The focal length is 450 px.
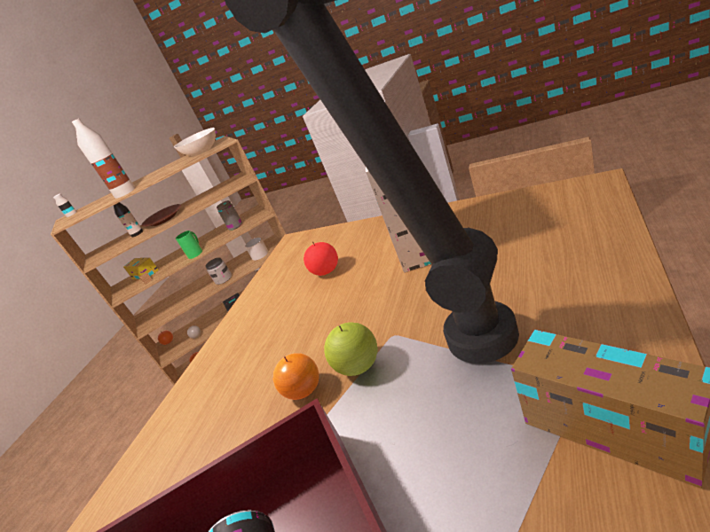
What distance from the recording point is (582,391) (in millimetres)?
426

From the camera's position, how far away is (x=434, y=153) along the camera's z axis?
1.887 m

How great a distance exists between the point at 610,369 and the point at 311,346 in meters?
0.475

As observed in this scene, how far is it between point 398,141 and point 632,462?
0.403 m

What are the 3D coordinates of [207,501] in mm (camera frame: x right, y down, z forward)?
(-180, 287, 553)

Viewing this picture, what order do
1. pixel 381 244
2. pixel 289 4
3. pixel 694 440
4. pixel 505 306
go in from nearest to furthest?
pixel 694 440 < pixel 289 4 < pixel 505 306 < pixel 381 244

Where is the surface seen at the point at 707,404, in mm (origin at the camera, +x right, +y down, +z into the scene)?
(289, 114, 372)

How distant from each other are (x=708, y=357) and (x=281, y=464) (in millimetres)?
1394

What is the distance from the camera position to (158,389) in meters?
2.266

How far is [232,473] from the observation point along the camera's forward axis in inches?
21.72

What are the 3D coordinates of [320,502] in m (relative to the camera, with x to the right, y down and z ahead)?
(-0.040, 0.275, 0.528)

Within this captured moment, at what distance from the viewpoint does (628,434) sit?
1.387 feet

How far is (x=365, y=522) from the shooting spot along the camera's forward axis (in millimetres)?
489

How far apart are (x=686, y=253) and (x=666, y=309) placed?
1.453 meters

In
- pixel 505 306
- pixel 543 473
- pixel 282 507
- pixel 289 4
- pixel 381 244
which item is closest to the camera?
pixel 289 4

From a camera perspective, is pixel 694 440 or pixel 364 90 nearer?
pixel 694 440

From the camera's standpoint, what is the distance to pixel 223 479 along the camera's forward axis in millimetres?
550

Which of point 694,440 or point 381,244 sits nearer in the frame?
point 694,440

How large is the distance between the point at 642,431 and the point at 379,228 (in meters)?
0.722

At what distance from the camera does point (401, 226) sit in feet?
2.675

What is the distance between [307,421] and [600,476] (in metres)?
0.323

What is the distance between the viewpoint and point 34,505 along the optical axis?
1895mm
